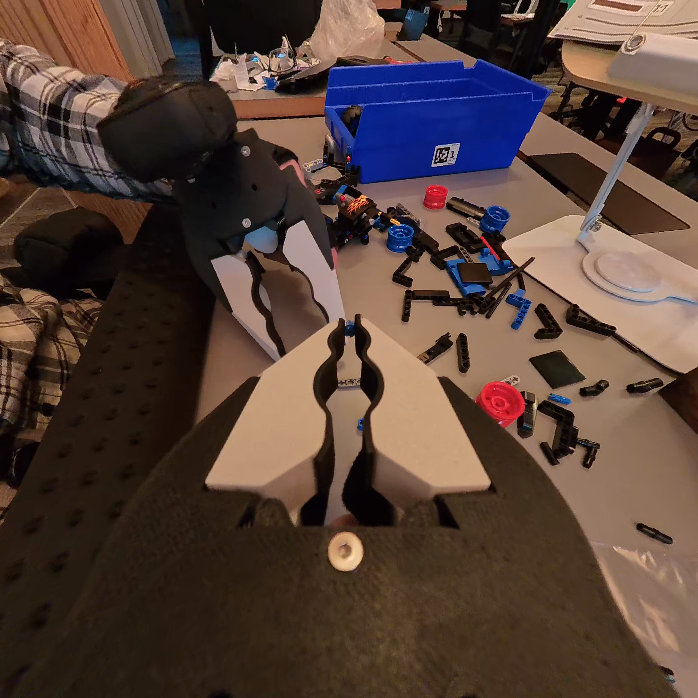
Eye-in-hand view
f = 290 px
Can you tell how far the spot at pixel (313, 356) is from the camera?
Approx. 10.4 centimeters
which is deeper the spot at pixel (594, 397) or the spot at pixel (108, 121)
The spot at pixel (594, 397)
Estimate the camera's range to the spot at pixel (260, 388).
Approx. 9.0 centimeters
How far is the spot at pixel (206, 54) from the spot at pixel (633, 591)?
Approx. 254.3 centimeters
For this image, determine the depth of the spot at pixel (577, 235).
Approx. 37.3 centimeters
